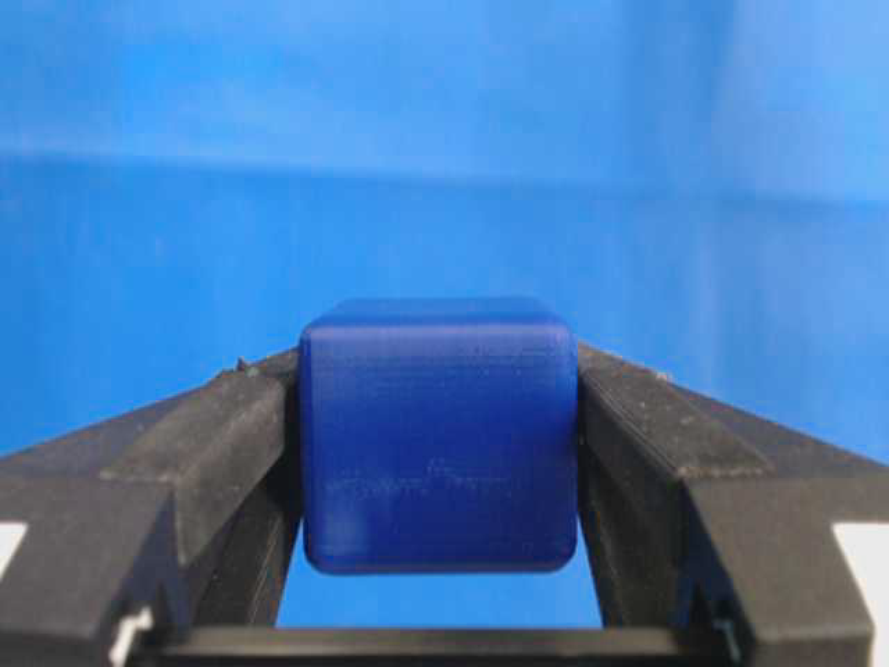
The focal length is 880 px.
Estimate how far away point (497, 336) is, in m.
0.132
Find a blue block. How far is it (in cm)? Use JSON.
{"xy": [439, 403], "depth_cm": 13.3}
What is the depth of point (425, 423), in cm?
13.3
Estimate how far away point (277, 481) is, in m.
0.140
